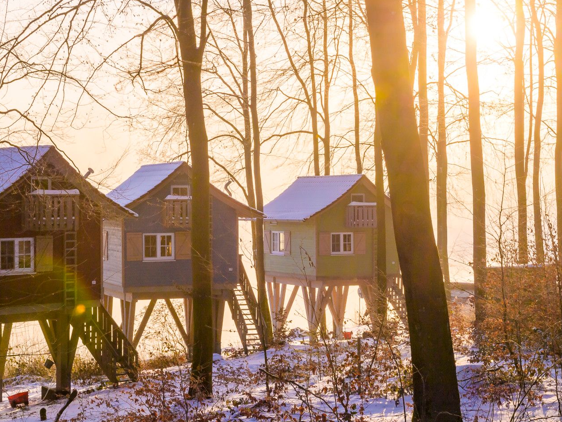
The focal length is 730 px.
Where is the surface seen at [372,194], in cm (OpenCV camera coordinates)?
(384, -72, 3107)

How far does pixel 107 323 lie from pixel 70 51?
42.3ft

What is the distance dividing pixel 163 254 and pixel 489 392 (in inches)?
767

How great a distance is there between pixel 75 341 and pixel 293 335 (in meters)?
11.0

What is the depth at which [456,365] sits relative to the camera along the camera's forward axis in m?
13.1

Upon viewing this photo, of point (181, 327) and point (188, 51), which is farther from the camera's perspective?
point (181, 327)

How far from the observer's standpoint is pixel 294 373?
1291 cm

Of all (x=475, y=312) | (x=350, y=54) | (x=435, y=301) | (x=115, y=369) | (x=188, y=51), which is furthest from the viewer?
(x=350, y=54)

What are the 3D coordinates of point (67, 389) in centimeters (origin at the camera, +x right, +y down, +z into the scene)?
(-603, 503, 2055)

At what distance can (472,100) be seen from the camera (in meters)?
17.8

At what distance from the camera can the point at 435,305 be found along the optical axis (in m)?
7.90

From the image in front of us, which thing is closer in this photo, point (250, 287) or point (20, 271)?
point (20, 271)

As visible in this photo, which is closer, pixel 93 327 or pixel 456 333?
pixel 456 333

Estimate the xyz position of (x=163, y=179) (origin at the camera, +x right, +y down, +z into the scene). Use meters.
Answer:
(-4.32, -1.17, 26.81)

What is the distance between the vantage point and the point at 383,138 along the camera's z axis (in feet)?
26.5

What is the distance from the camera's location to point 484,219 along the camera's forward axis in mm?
17464

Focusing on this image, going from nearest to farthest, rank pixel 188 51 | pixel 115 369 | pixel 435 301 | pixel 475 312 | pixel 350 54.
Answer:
pixel 435 301 < pixel 188 51 < pixel 475 312 < pixel 115 369 < pixel 350 54

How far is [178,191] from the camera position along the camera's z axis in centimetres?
2749

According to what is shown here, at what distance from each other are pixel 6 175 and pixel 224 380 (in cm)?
835

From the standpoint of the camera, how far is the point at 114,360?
69.3 feet

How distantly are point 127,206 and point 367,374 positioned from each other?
53.2ft

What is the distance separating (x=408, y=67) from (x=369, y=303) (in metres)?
18.9

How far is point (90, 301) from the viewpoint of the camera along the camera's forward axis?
859 inches
